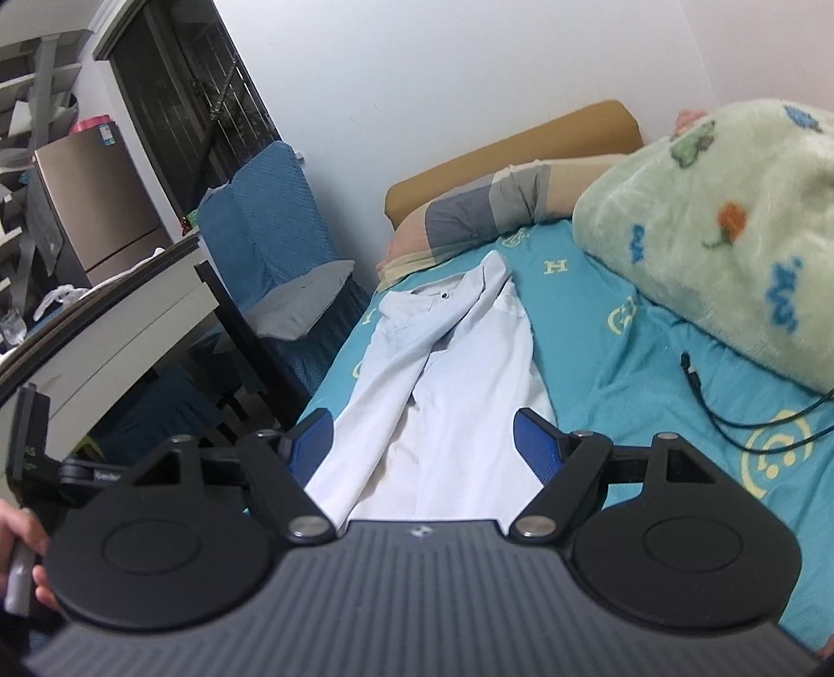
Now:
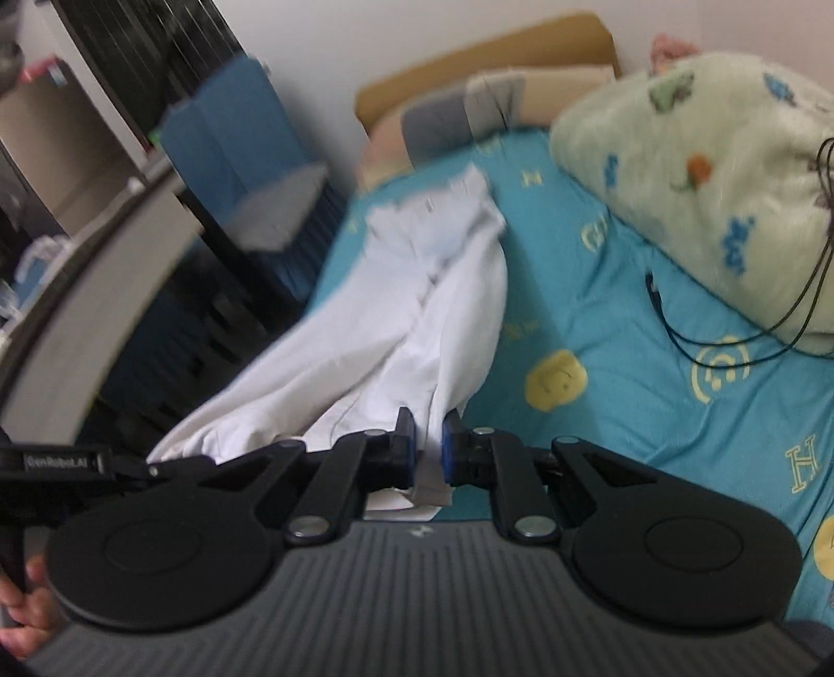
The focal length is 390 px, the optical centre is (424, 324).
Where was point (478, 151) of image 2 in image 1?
[502, 242]
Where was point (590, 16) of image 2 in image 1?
[614, 102]
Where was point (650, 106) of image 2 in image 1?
[673, 163]
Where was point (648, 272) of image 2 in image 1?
[683, 352]
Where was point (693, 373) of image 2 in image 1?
[743, 463]
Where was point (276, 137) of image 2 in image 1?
[305, 229]
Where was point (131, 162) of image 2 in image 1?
[168, 237]
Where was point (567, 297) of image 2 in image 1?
[589, 386]
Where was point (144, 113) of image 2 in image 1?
[187, 194]
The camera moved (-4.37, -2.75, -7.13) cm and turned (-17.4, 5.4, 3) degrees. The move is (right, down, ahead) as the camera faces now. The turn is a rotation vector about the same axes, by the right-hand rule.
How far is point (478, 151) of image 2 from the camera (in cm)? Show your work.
Same point in image 1: (502, 242)
Lens distortion: too large to triangulate
Estimated depth ≈ 81.6 cm
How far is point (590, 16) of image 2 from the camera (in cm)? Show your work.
Same point in image 1: (614, 102)
Lens distortion: too large to triangulate
Estimated depth ≈ 81.8 cm
